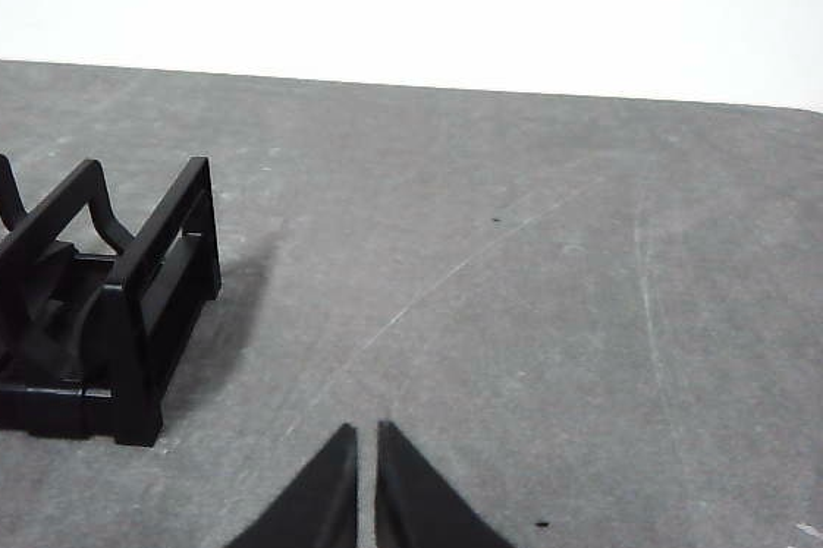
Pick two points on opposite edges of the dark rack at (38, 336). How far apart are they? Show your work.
Actual span ~ 10.2 cm
Opposite edges: (49, 436), (52, 191)
Span in pixels = sqrt((52 - 49)**2 + (436 - 191)**2) = 245 px
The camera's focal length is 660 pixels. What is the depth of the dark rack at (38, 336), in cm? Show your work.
Depth = focal length * actual span / span in pixels = 660 * 10.2 / 245 = 27.5 cm
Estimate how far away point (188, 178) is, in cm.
30.2
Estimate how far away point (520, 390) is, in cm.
31.4
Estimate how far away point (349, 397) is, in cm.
30.5
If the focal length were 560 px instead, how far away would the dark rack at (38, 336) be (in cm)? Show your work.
Depth = focal length * actual span / span in pixels = 560 * 10.2 / 245 = 23.3 cm
